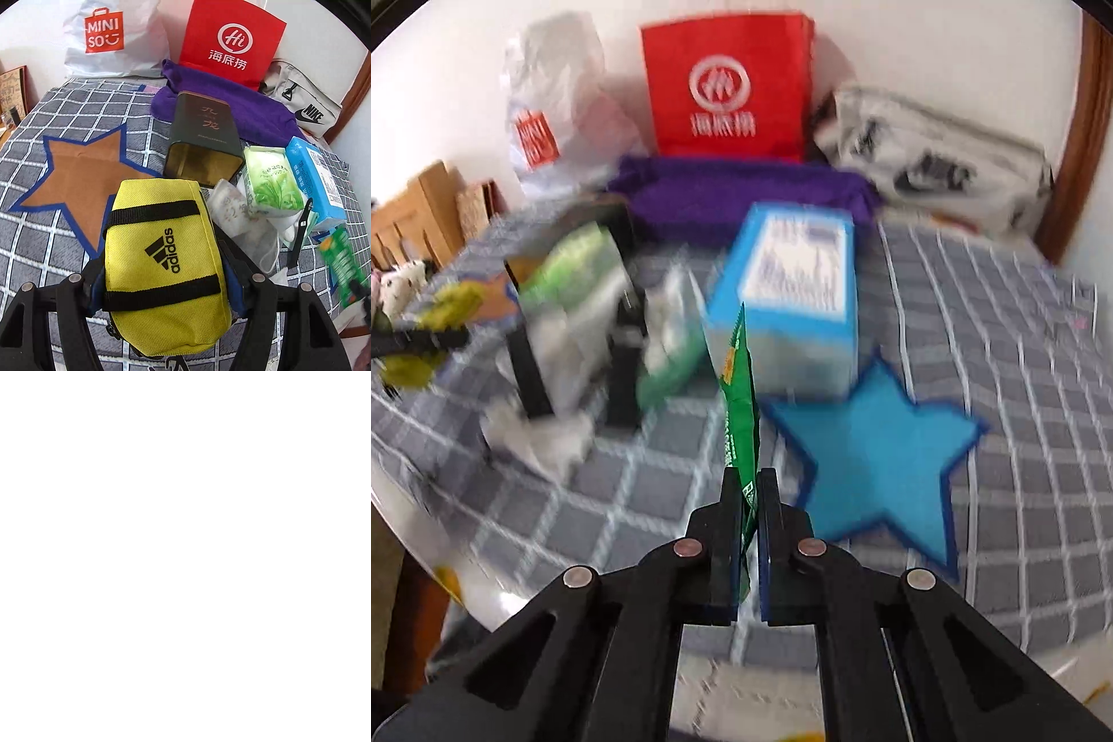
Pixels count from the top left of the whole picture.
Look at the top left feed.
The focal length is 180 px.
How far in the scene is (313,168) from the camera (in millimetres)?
227

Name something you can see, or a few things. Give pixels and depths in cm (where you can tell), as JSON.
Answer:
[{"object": "black strap", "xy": [301, 231], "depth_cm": 17.6}, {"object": "dark tin box", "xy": [203, 137], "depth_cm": 16.9}, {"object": "checked blanket", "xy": [12, 237]}, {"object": "grey Nike bag", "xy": [309, 108]}, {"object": "purple towel", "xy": [254, 116], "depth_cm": 36.6}, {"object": "blue tissue pack", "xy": [315, 177], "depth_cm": 21.8}]

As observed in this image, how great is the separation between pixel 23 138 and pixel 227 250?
0.973ft

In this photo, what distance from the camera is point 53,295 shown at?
0.05 m

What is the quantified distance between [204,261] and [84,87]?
0.37m

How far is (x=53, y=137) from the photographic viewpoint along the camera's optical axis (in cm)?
19.1

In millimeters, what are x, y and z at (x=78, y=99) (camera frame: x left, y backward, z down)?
(190, -252, -165)

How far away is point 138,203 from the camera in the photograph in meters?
0.10

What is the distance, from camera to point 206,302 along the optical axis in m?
0.07

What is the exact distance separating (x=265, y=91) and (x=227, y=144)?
1.349 ft

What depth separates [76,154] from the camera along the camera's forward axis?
0.613 ft

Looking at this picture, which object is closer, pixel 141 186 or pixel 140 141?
pixel 141 186

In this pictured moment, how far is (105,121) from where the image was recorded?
23.7cm

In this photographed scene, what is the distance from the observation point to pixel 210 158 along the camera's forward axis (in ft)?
0.57

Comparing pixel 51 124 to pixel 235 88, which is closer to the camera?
pixel 51 124

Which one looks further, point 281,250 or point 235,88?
point 235,88

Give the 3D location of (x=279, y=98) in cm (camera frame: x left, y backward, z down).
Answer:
(-27.8, -41.1, -25.5)

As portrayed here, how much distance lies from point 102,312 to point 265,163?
0.676 ft
